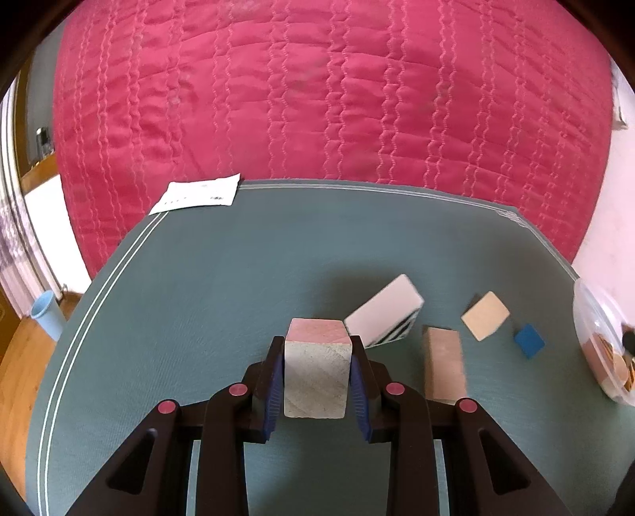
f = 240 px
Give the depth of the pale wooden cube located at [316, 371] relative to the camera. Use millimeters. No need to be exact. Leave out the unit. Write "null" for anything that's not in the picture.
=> 105
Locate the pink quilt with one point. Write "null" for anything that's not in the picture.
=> [318, 91]
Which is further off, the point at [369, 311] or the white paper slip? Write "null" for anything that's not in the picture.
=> white paper slip
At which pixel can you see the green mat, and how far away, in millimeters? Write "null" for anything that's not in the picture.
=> [199, 298], 203 millimetres
